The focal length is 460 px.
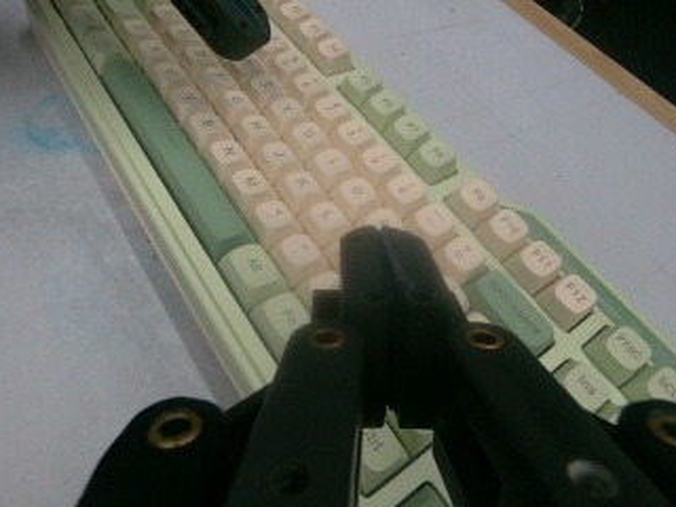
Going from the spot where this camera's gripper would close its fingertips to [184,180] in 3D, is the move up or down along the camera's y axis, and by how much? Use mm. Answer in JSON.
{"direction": "up", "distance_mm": 35}

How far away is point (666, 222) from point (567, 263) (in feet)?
0.46

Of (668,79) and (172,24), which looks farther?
(668,79)

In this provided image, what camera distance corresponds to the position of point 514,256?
0.19 metres

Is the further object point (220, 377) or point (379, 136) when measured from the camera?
point (379, 136)

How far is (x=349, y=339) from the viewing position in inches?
2.90

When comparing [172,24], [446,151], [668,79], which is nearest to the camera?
[446,151]

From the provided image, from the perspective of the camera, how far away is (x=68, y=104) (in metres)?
0.23

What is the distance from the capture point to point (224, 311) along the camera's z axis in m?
0.16

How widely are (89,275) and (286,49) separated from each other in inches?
5.86

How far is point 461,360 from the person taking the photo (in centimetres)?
6.9

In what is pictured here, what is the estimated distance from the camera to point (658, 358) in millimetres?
181

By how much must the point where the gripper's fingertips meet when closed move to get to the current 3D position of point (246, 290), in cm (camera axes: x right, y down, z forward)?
(-4.2, 0.6, 4.9)

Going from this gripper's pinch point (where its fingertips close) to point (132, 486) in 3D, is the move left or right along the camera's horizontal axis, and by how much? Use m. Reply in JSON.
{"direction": "left", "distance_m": 0.033}

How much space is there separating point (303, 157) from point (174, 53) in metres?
0.09

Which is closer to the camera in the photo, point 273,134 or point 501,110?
point 273,134

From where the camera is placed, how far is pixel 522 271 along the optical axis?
186 mm

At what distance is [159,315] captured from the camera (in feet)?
0.58

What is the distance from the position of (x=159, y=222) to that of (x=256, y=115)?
6.8 cm

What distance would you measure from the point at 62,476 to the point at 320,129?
16.3 centimetres

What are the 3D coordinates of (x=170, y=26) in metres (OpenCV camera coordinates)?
(-0.086, -0.116, 0.234)

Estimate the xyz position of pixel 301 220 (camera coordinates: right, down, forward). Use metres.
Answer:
(-0.015, -0.013, 0.186)

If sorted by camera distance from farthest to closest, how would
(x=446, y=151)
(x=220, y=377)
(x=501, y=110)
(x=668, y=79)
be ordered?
(x=668, y=79) → (x=501, y=110) → (x=446, y=151) → (x=220, y=377)

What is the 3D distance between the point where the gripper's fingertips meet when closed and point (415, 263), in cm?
1.9

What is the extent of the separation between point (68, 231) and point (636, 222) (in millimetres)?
310

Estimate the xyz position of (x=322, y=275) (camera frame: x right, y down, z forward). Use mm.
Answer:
(-6, 8, 167)

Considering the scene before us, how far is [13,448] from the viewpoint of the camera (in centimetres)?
14.1
